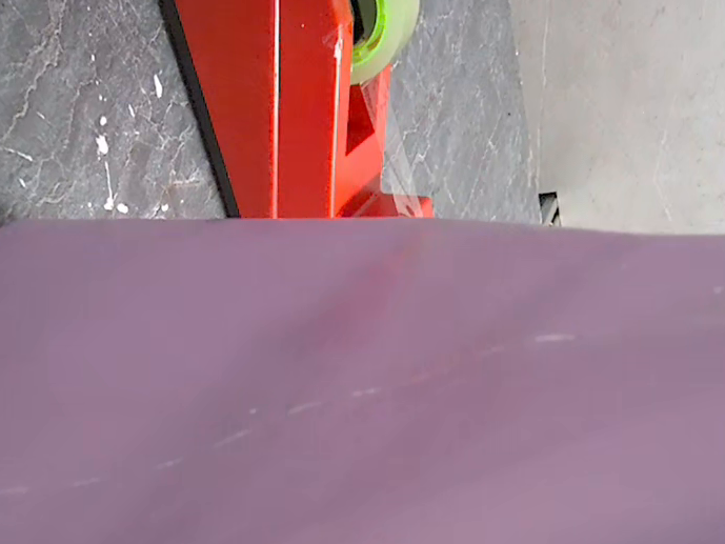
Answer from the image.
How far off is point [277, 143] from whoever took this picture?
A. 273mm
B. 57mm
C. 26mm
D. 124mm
A
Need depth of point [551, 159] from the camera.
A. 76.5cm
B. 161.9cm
A
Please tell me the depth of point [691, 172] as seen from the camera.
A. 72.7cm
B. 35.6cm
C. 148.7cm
A
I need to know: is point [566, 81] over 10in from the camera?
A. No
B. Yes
B
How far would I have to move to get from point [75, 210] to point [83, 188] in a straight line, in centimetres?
0.8cm
